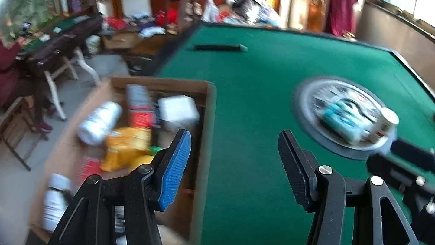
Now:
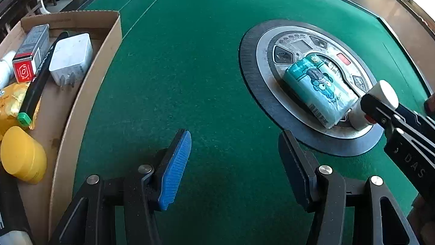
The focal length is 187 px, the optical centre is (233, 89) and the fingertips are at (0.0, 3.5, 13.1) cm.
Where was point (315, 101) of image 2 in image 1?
[342, 129]
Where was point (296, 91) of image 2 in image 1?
[330, 125]
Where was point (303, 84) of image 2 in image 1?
[333, 120]
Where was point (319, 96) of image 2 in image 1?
[345, 126]
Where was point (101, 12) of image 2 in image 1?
[195, 82]
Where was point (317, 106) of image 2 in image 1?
[344, 132]
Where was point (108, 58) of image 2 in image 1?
[212, 115]
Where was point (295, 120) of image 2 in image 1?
[332, 142]
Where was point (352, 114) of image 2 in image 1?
[370, 134]
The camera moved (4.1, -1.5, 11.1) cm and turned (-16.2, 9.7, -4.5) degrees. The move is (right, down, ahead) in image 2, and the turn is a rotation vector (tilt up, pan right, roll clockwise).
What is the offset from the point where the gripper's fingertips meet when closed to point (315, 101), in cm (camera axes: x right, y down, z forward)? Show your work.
Same point in image 1: (342, 129)
Lens distortion: too large to triangulate
Depth by eye ≈ 16.5 cm
Right of the camera ≈ 7.7 cm
Down from the camera ≈ 1.2 cm
From the fingertips = (right, down, depth) - fingertips = (7.7, 1.2, 16.5) - (0.0, 3.5, 13.1) = (7.7, -2.3, 3.4) cm
Would closing now pinch that exact spot? no
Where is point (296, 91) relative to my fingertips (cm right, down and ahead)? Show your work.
Same point in image 1: (330, 125)
Lens distortion: too large to triangulate
Depth by eye ≈ 18.0 cm
Right of the camera ≈ 6.3 cm
Down from the camera ≈ 0.2 cm
From the fingertips = (right, down, depth) - fingertips = (6.3, 0.2, 18.0) - (0.0, 3.5, 13.1) = (6.3, -3.3, 4.9) cm
Would closing now pinch that exact spot? no
